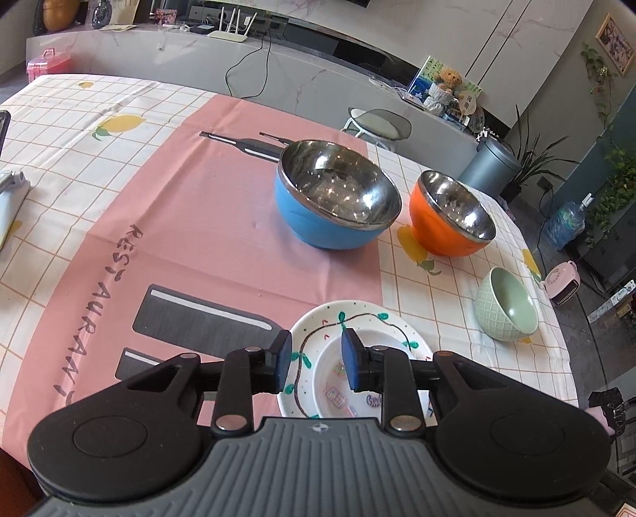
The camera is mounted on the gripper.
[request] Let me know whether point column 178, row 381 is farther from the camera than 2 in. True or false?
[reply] true
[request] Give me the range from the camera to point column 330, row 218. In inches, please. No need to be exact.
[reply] approx. 9 in
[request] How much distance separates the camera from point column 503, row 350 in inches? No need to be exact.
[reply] approx. 12 in
